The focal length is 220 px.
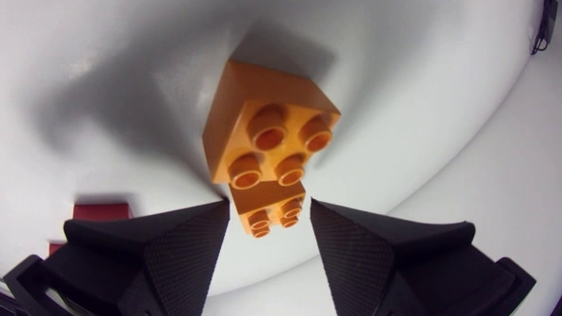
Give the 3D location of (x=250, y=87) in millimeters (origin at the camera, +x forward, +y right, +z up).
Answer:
(48, -7, 17)

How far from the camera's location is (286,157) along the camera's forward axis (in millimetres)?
67

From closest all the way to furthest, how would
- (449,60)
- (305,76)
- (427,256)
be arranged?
(427,256)
(305,76)
(449,60)

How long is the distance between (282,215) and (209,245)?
3.9 centimetres

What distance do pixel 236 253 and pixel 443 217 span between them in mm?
469

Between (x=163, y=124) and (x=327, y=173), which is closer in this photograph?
(x=163, y=124)

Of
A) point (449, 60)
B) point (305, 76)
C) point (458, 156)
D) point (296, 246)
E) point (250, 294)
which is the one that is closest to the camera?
point (305, 76)

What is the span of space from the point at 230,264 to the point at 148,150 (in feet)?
0.724

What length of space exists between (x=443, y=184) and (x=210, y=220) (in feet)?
1.755

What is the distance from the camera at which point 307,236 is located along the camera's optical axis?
0.261 meters

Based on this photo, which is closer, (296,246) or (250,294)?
(296,246)

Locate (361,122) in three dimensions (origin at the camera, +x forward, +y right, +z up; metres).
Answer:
(0.103, 0.041, 0.018)

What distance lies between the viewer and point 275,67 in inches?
2.38

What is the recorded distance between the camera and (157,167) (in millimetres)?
72

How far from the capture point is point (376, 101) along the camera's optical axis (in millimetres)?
94

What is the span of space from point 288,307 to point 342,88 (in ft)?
2.166

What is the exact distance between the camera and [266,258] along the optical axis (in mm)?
287

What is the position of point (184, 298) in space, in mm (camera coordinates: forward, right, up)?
(72, -41, -61)

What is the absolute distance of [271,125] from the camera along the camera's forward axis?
0.048m

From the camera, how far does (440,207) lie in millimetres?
404

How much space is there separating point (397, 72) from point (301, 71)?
0.168 ft

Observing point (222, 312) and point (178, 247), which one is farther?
point (222, 312)

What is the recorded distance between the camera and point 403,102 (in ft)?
0.342
